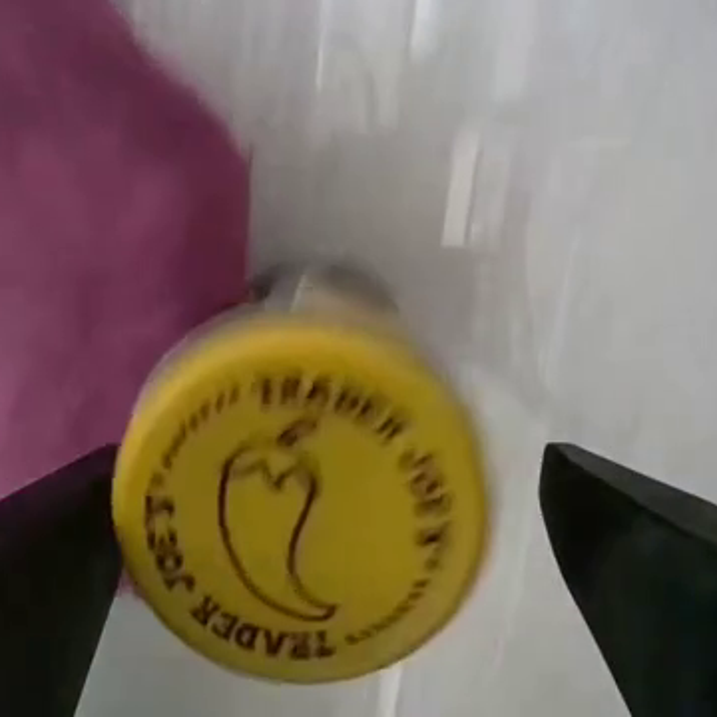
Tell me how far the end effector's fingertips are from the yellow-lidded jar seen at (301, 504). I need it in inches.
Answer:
Close to 1.3in.
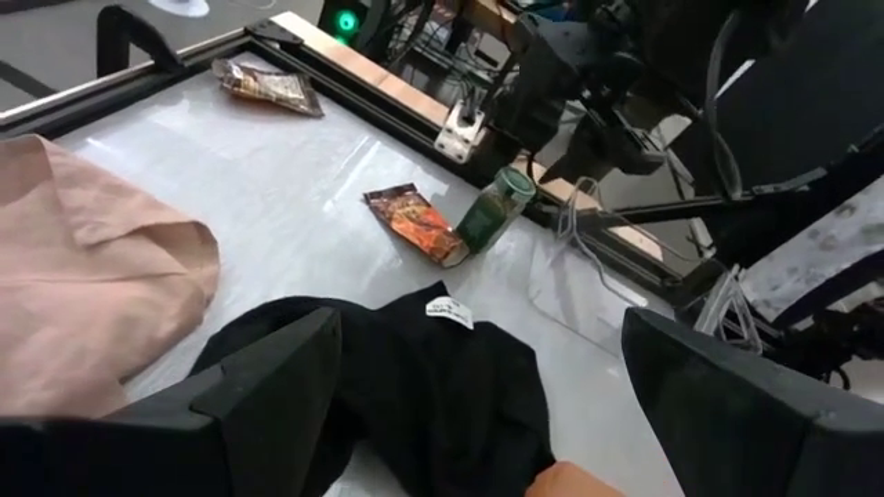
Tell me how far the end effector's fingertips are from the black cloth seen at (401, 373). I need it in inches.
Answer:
Close to 9.3in.
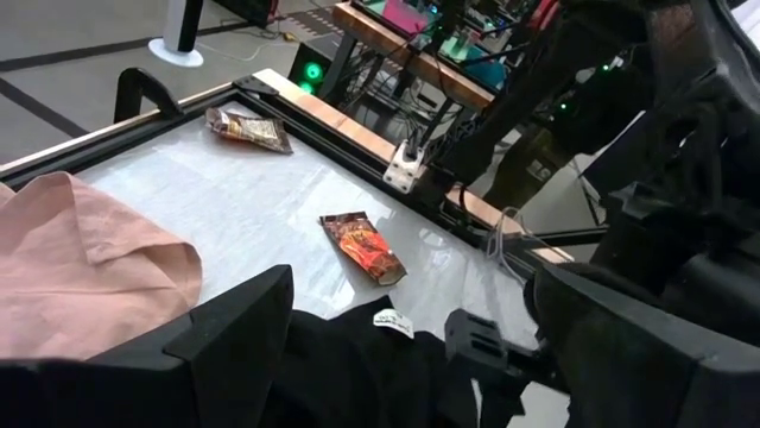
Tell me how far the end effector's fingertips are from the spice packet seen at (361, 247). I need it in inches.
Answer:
Close to 16.2in.
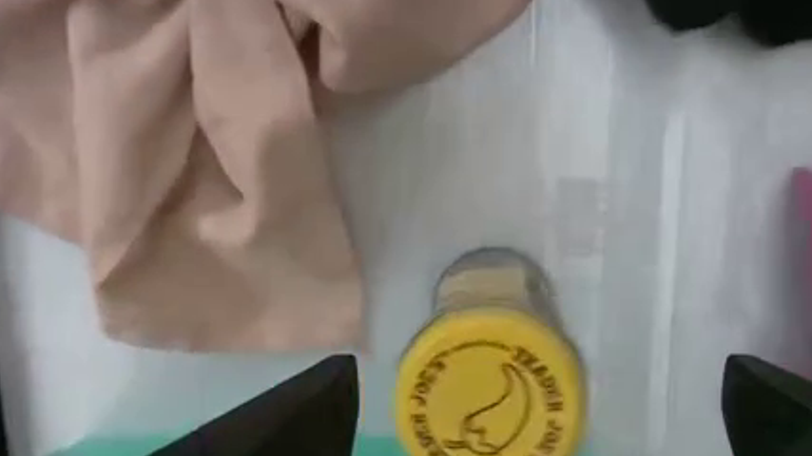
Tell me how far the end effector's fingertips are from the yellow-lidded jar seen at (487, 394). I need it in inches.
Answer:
Close to 1.6in.
